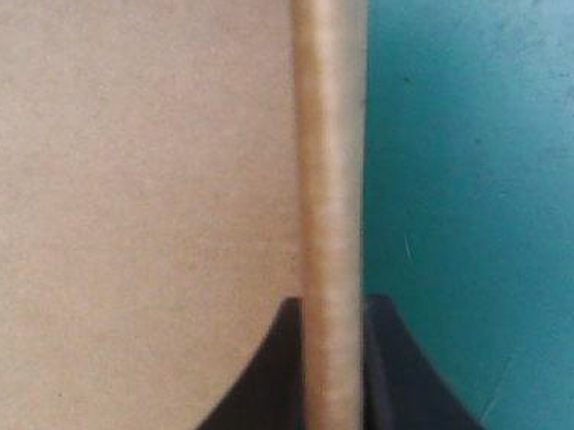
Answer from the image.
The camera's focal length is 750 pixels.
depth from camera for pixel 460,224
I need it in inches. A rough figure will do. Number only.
10
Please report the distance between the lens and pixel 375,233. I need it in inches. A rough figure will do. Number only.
10
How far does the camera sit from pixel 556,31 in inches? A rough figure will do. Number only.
9
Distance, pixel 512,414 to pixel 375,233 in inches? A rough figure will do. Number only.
3
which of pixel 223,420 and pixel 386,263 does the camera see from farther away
pixel 386,263
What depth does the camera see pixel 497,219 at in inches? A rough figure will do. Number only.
9
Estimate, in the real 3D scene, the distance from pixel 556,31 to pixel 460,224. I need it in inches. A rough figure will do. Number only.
3
